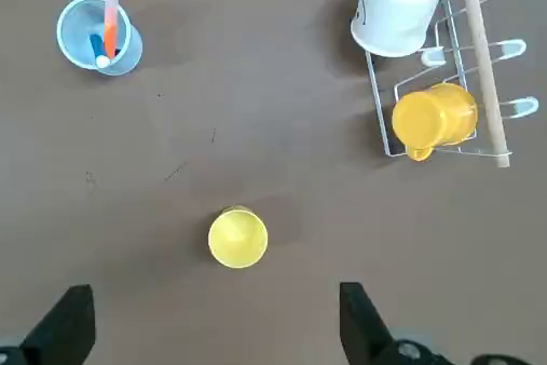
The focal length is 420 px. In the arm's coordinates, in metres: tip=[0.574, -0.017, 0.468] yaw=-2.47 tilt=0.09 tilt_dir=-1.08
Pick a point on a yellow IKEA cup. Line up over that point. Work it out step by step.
Yellow IKEA cup: pixel (437, 116)
Going straight down, the gripper lands at: (233, 167)
Error right in the image ≈ 0.223 m
Error up in the image ≈ 0.069 m
Image right, in the arm's axes = (cos(yaw), sin(yaw)) = (cos(-2.47), sin(-2.47)) = (-0.783, -0.622)
Image up, in the arm's axes = (-sin(yaw), cos(yaw)) = (0.622, -0.783)
Move = error right × image right + error up × image up = 0.223 × (-0.783, -0.622) + 0.069 × (0.622, -0.783) = (-0.132, -0.193) m
New position = tip + move = (0.574, -0.017) + (-0.132, -0.193) = (0.442, -0.210) m
Length of the move = √((-0.132)² + (-0.193)²) = 0.234 m
Lined up already (within 0.02 m)? 0.234 ≥ 0.02, so no
